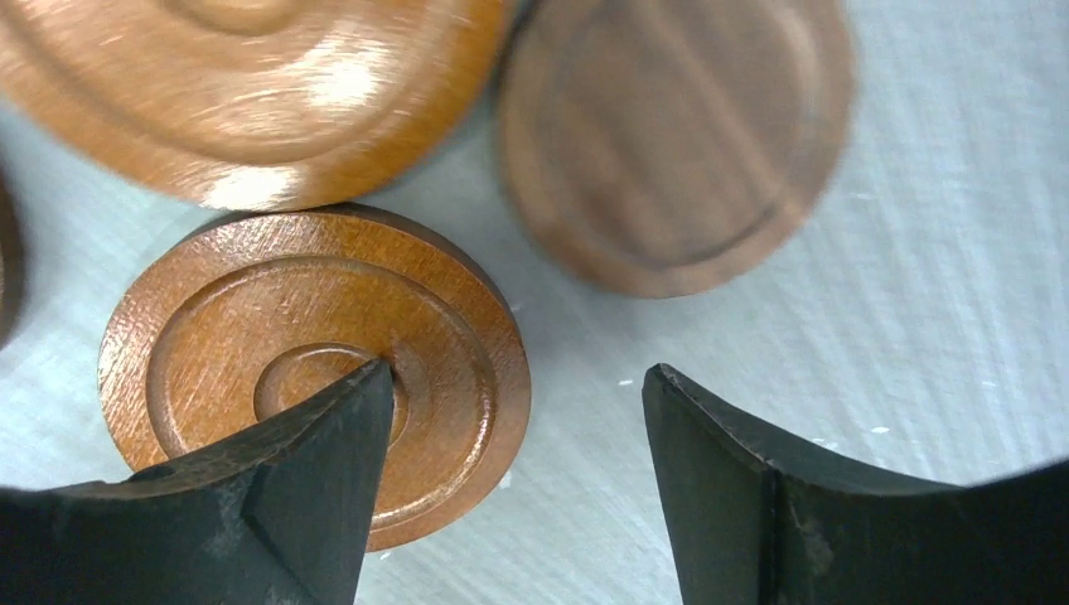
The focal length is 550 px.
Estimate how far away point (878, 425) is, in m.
0.195
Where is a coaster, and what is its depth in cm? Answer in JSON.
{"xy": [288, 296], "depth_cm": 13.2}
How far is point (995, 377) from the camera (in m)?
0.193
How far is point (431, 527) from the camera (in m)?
0.166
